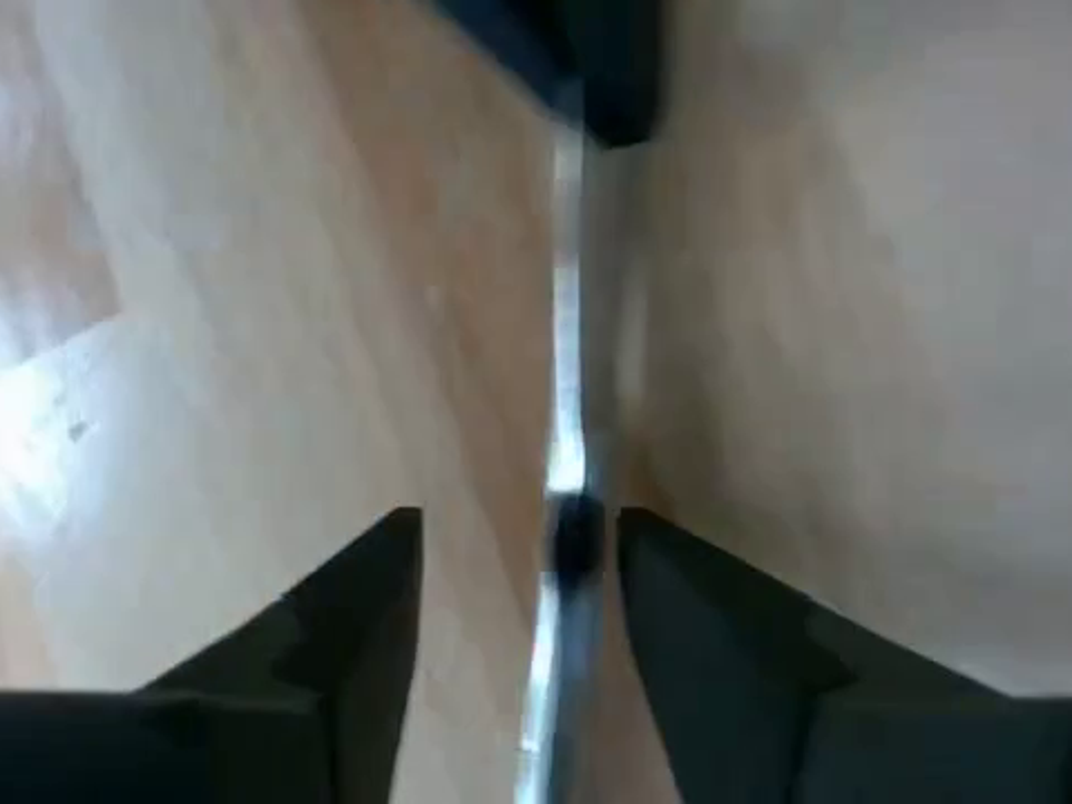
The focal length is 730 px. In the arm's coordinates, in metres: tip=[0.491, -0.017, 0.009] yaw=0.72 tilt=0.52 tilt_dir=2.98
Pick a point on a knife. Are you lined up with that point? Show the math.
Knife: at (570, 356)
Where the gripper would land: (545, 528)
Offset right in the picture ≈ 0.005 m
Offset up in the picture ≈ 0.028 m
Picture right, in the arm's axes = (cos(yaw), sin(yaw)) = (cos(0.72), sin(0.72)) = (0.752, 0.659)
Picture up, in the arm's axes = (-sin(yaw), cos(yaw)) = (-0.659, 0.752)
Move = offset right × picture right + offset up × picture up = 0.005 × (0.752, 0.659) + 0.028 × (-0.659, 0.752) = (-0.015, 0.024) m
New position = tip + move = (0.491, -0.017) + (-0.015, 0.024) = (0.476, 0.007) m
Length of the move = √((-0.015)² + 0.024²) = 0.028 m
Lined up (within 0.02 m)? 0.028 ≥ 0.02, so no
